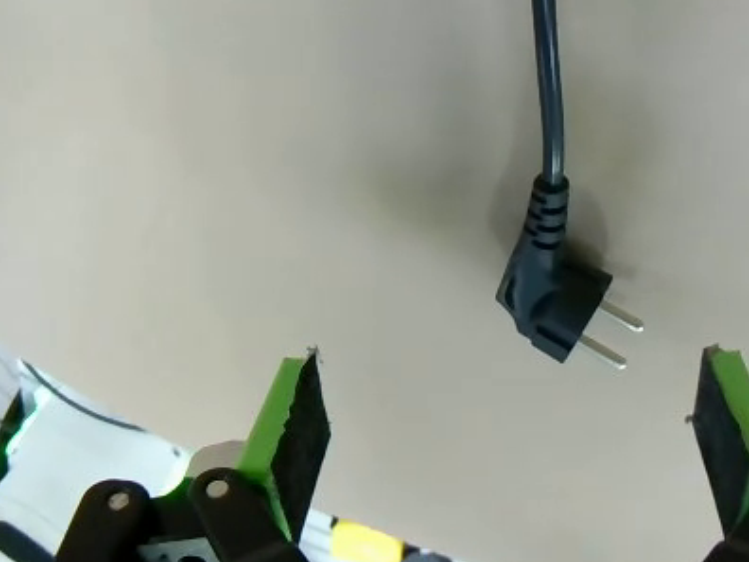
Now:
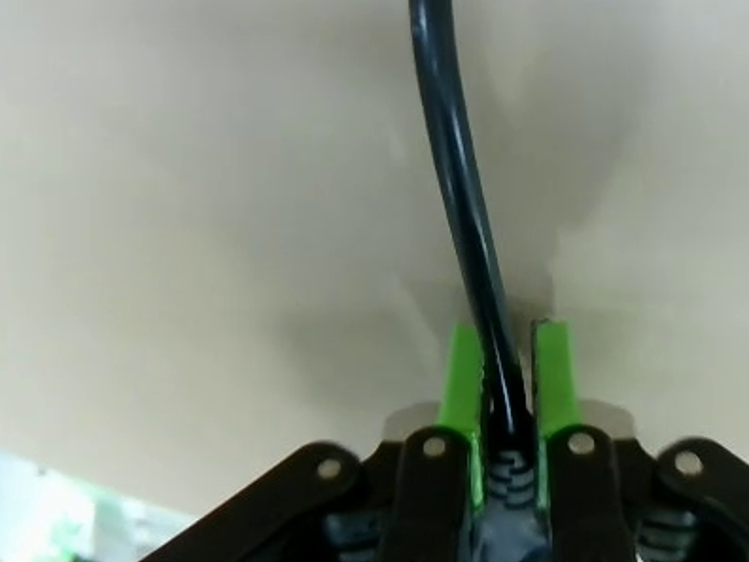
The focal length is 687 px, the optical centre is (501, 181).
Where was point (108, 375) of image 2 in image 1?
[358, 446]
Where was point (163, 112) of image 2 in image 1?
[451, 330]
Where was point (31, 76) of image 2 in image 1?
[362, 290]
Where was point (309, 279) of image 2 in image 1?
[512, 421]
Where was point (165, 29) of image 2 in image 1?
[464, 292]
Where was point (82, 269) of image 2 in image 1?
[365, 391]
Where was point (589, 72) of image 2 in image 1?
[688, 355]
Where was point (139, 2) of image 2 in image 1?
[451, 275]
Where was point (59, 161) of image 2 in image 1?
[370, 337]
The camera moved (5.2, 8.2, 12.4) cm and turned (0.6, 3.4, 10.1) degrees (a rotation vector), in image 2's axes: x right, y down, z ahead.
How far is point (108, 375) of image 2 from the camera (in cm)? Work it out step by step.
Same point in image 1: (358, 446)
Lens distortion: too large to triangulate
Estimated depth ≈ 17.0 cm
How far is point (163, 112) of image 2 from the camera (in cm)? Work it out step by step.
Same point in image 1: (451, 330)
Lens distortion: too large to triangulate
Estimated depth ≈ 14.2 cm
